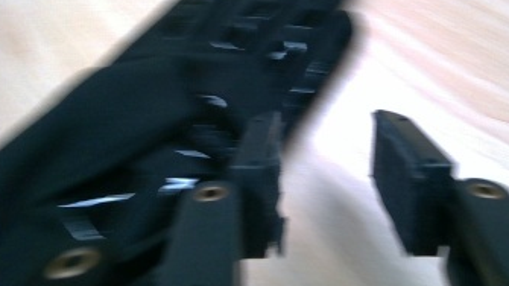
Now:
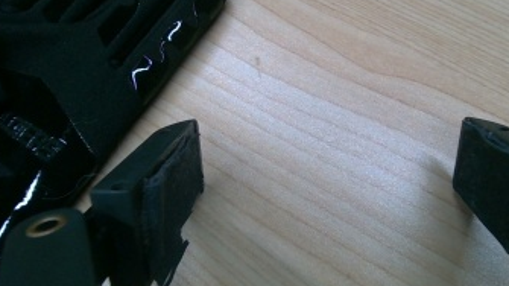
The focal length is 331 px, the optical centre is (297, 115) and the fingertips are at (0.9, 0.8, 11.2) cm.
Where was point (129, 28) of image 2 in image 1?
[283, 60]
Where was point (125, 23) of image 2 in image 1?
[280, 56]
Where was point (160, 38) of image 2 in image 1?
[307, 71]
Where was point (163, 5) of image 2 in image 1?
[309, 42]
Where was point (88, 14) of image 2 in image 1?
[253, 47]
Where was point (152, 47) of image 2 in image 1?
[301, 78]
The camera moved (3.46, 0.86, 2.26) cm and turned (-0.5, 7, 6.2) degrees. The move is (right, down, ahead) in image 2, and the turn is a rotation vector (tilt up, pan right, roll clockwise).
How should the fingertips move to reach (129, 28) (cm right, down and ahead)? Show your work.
Match in image 1: (283, 60)
Lens distortion: small
Without the rotation = (283, 60) rotated by (0.5, -7, -6.2) degrees = (236, 60)
Parallax in x = 236 − 129 = 107 px
Pixels from centre = 236 − 297 = -61 px
Depth = (focal length × move right − pixels from centre × move ahead) / parallax = (331 × 3.46 − (-61) × 2.26) / 107 = (1145.26 − (-137.86)) / 107 = 1283.12 / 107 = 12.0 cm
Right of the camera = (x − centre x) × depth / focal length = (129 − 297) × 12.0 / 331 = -6.1 cm
Down from the camera = (y − centre y) × depth / focal length = (28 − 115) × 12.0 / 331 = -3.2 cm
Offset = (right, down, depth) − fingertips = (-6.1, -3.2, 12.0) − (0.9, 0.8, 11.2) = (-7.0, -4.0, 0.8) cm
Is that point where the fingertips would close? no
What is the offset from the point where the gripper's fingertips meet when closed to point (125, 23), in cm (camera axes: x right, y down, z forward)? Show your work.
Match in image 1: (280, 56)
Lens distortion: small
Without the rotation = (280, 56) rotated by (0.5, -7, -6.2) degrees = (232, 57)
Parallax in x = 232 − 125 = 107 px
Pixels from centre = 232 − 297 = -65 px
Depth = (focal length × move right − pixels from centre × move ahead) / parallax = (331 × 3.46 − (-65) × 2.26) / 107 = (1145.26 − (-146.9)) / 107 = 1292.16 / 107 = 12.1 cm
Right of the camera = (x − centre x) × depth / focal length = (125 − 297) × 12.1 / 331 = -6.3 cm
Down from the camera = (y − centre y) × depth / focal length = (23 − 115) × 12.1 / 331 = -3.4 cm
Offset = (right, down, depth) − fingertips = (-6.3, -3.4, 12.1) − (0.9, 0.8, 11.2) = (-7.2, -4.2, 0.9) cm
Is that point where the fingertips would close? no
